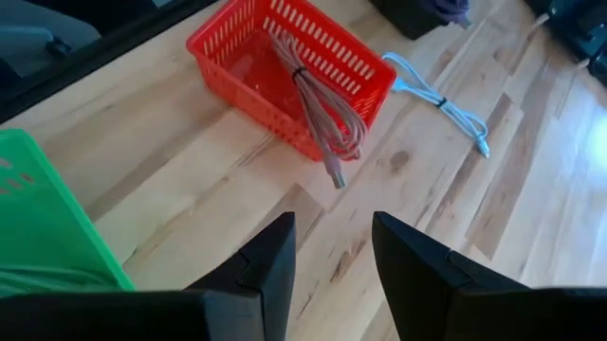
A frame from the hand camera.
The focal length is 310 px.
Of the two, the spot at column 94, row 272 and the spot at column 116, row 43, the one nearest the camera is the spot at column 94, row 272.
The camera's distance to the spot at column 47, row 80 comes out to 9 in.
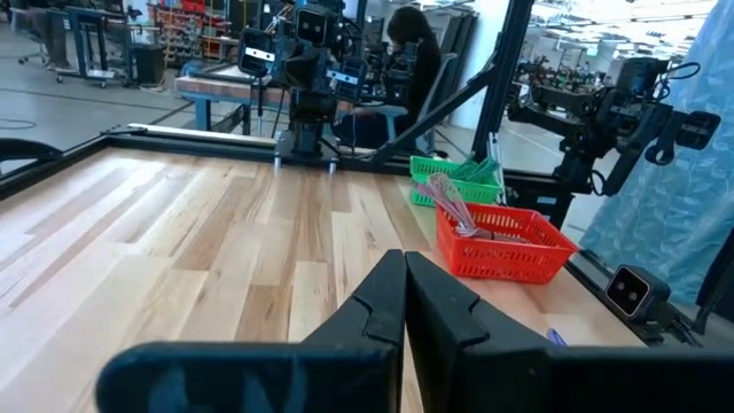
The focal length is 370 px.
Of the two, the spot at column 703, row 191 and the spot at column 427, row 211, the one nearest the camera is the spot at column 427, row 211.
The camera's distance to the spot at column 208, row 185 comes out to 23 in.
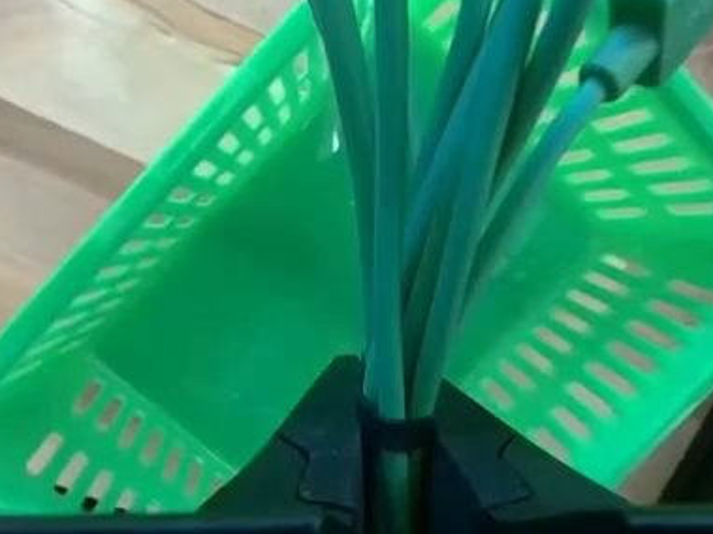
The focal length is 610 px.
Of the two, the spot at column 332, row 303 and the spot at column 469, row 425, the one nearest the camera is the spot at column 469, row 425.
The camera's distance to the spot at column 36, row 480 comes out to 5 in.
